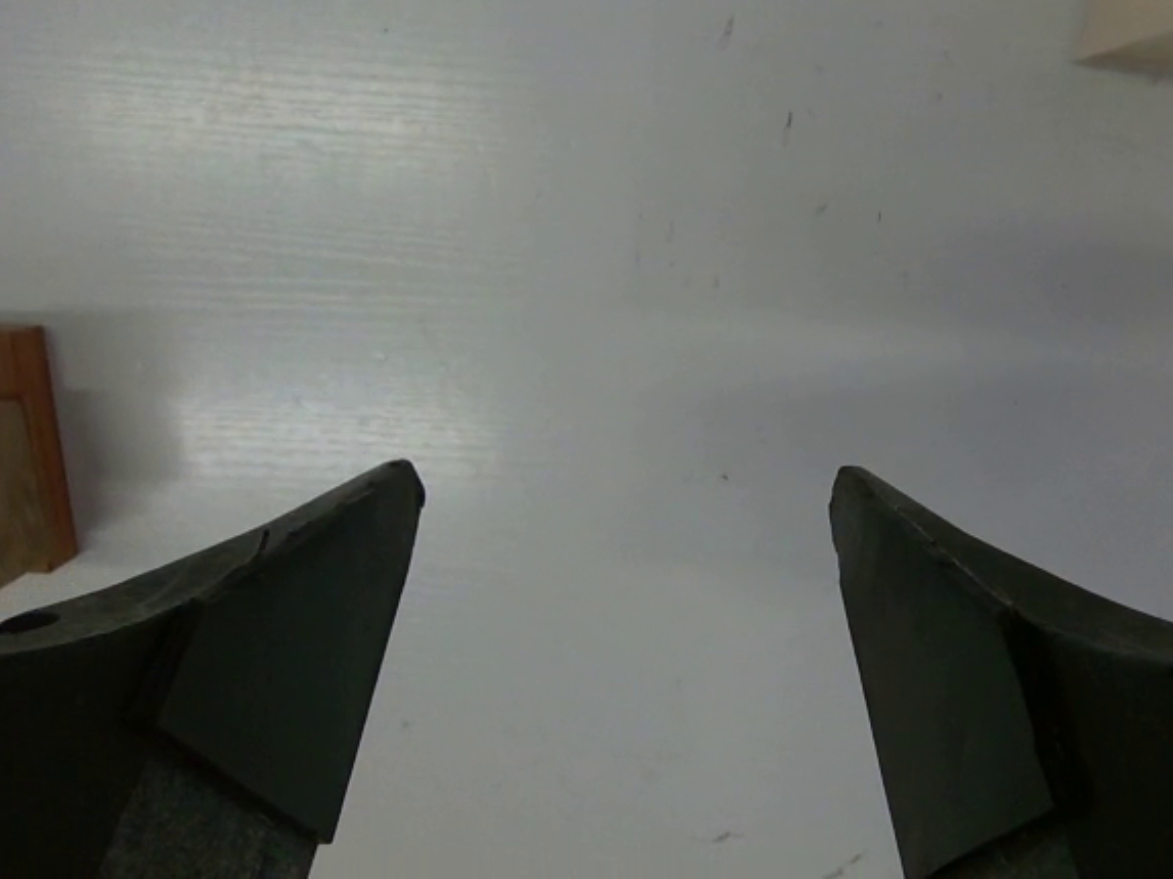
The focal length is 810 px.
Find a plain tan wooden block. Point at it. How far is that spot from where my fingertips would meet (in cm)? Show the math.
Where the fingertips would meet: pixel (621, 484), depth ≈ 14.9 cm
Plain tan wooden block: pixel (27, 522), depth ≈ 27.5 cm
Forward = object depth - fingertip depth = 27.5 - 14.9 = 12.6 cm
Right of the fingertips ≈ -21.1 cm
Down from the fingertips ≈ 2.9 cm
Distance = √(forward² + right² + down²) = √(12.6² + (-21.1)² + 2.9²) = 24.7 cm
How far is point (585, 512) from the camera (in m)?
0.30
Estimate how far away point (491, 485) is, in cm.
29.5
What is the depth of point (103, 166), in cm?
27.0
